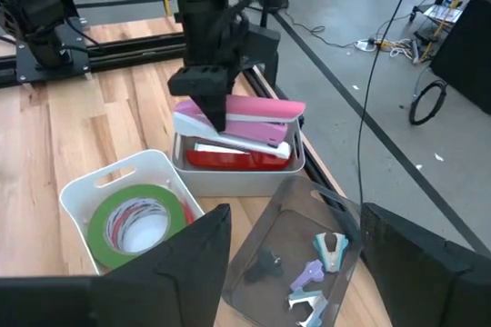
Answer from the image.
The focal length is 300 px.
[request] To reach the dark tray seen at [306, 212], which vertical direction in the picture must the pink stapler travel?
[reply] down
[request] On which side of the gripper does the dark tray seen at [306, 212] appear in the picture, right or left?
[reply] right
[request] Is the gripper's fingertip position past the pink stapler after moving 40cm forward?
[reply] yes
